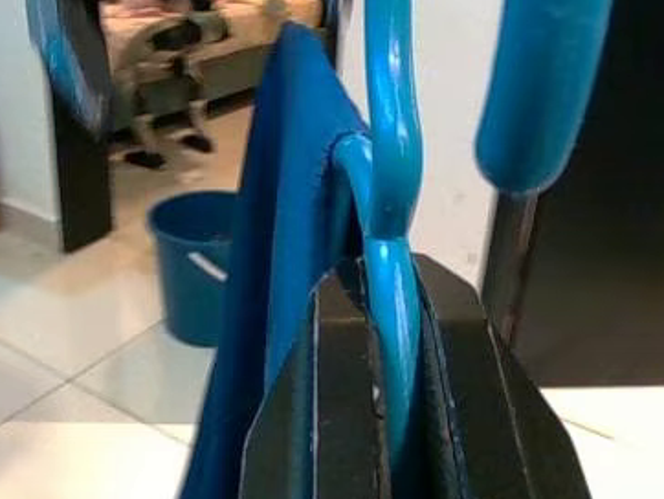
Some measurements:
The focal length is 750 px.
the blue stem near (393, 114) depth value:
84 mm
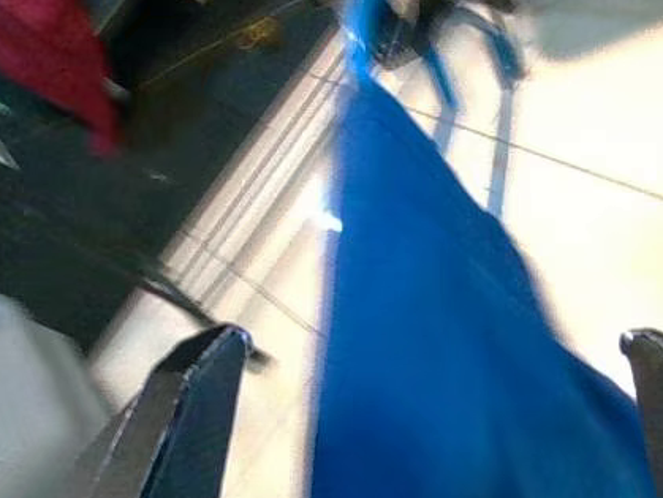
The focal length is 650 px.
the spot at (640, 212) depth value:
977 mm
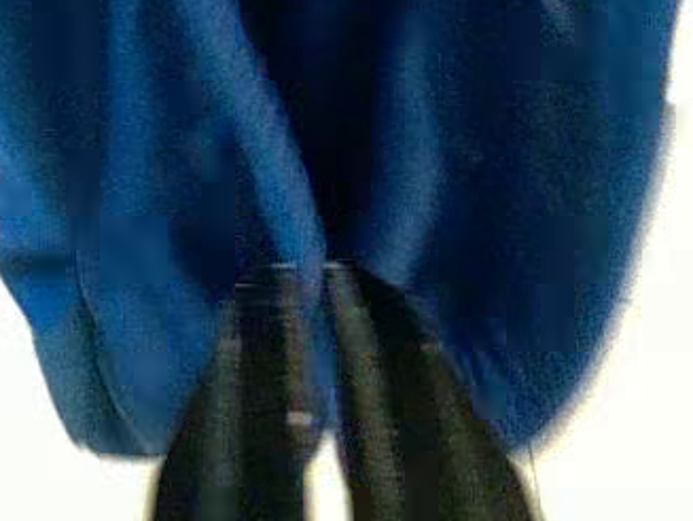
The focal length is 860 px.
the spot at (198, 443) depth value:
82 mm
